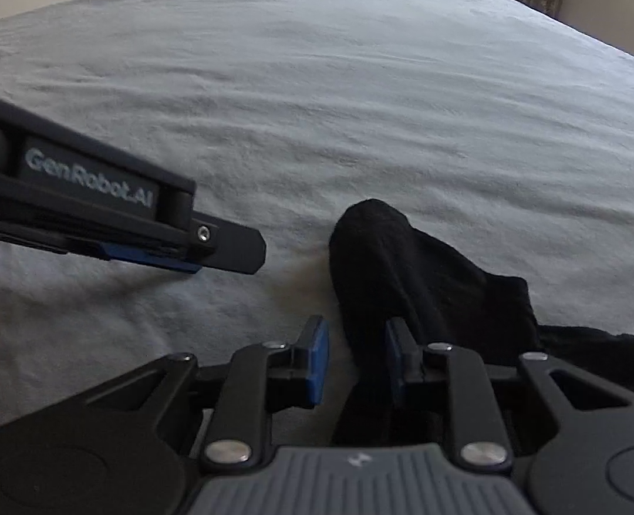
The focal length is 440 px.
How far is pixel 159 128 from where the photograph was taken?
0.986 ft

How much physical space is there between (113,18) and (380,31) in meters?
0.44

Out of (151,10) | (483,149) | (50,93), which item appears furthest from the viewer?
(151,10)

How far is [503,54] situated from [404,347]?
61.5cm

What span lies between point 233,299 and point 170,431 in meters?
0.12

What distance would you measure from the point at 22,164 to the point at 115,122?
271 millimetres

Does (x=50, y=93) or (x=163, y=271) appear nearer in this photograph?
(x=163, y=271)

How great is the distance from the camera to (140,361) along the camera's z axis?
159 mm

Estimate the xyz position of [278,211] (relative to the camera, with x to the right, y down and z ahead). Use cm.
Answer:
(-2.1, -2.5, 23.6)

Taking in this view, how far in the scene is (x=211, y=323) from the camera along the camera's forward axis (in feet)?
0.58

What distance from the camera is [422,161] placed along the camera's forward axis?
0.28 m

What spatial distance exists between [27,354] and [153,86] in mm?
290

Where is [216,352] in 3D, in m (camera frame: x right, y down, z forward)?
(-0.040, 0.037, 0.166)

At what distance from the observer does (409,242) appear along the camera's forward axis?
181mm

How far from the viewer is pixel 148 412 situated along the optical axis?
0.223 feet

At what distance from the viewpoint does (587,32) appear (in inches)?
67.27

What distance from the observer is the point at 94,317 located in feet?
0.56

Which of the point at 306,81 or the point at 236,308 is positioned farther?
the point at 306,81

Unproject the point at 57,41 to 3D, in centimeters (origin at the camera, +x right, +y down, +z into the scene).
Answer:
(-39.5, -30.6, 50.5)

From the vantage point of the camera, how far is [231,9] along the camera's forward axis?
64.2 cm

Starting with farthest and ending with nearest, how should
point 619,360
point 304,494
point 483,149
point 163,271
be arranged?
point 483,149
point 163,271
point 619,360
point 304,494

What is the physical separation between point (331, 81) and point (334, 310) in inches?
11.22

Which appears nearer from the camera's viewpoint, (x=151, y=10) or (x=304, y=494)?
(x=304, y=494)
